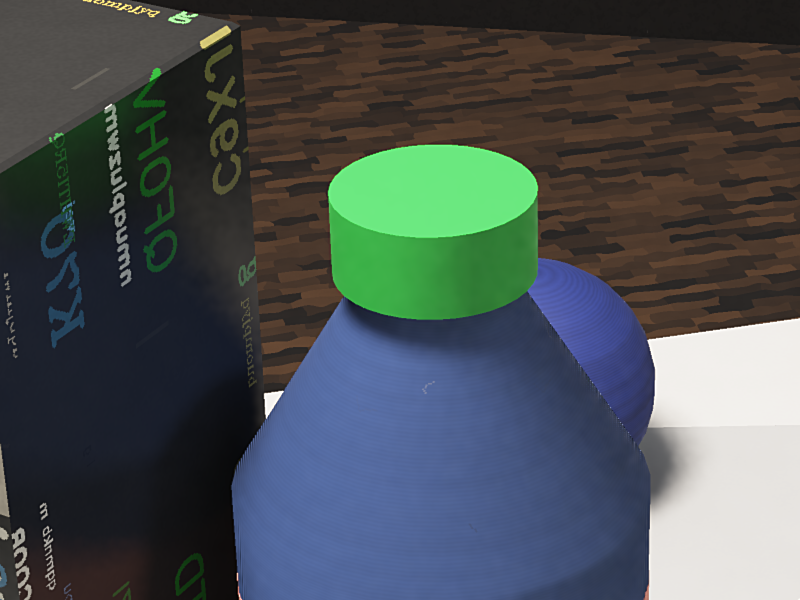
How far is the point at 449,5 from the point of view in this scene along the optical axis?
3.092 m

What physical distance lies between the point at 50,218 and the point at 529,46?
2720mm

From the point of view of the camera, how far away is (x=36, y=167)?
1.121ft

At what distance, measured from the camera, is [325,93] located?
294.1cm

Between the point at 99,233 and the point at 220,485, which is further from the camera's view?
the point at 220,485

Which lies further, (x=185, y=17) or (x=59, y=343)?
(x=185, y=17)

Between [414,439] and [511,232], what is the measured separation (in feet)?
0.107

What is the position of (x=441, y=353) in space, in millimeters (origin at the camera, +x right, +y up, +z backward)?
(6, -8, -362)

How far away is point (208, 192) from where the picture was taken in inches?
14.96

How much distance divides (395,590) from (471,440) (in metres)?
0.024

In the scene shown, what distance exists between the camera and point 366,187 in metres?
0.366

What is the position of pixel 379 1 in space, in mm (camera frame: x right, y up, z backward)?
(-25, 364, -3109)

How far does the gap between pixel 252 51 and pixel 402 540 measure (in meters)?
2.721

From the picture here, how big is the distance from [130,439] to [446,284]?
5.6cm

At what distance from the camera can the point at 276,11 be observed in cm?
314.5

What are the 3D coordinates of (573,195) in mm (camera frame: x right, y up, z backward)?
(183, 110, -2690)

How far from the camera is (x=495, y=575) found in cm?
36.2

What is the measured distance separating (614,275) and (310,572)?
217.7cm

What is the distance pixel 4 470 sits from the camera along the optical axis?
351mm

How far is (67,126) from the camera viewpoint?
347 millimetres
